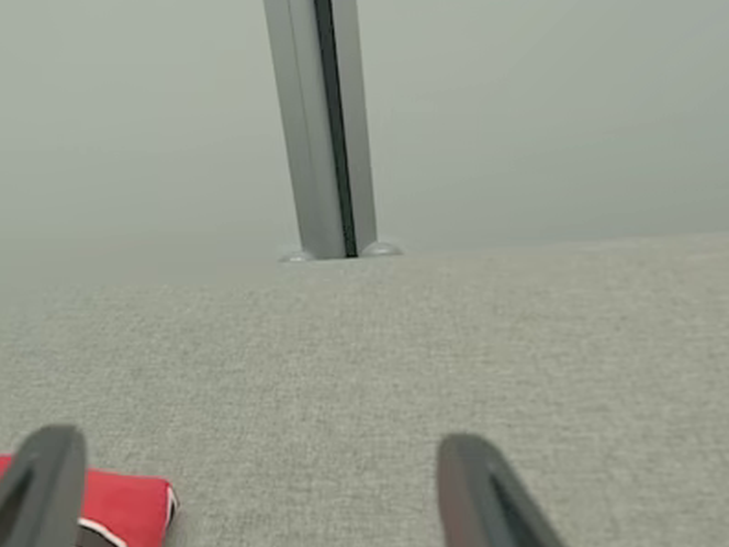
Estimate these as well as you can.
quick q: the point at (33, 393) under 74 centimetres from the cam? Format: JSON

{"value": true}

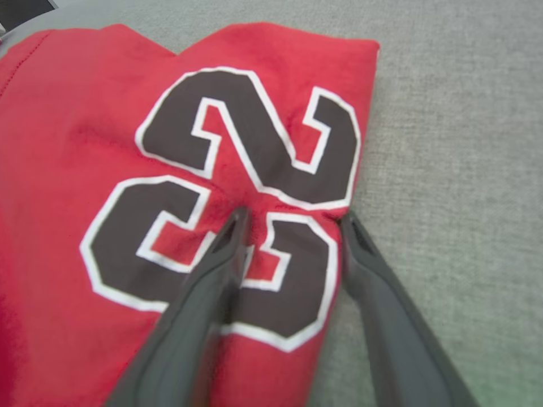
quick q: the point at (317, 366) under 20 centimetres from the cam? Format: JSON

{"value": true}

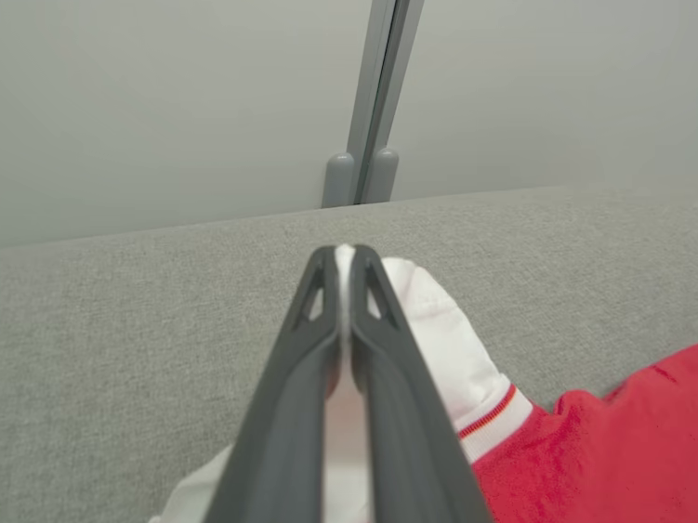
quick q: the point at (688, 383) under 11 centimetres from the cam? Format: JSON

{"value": false}

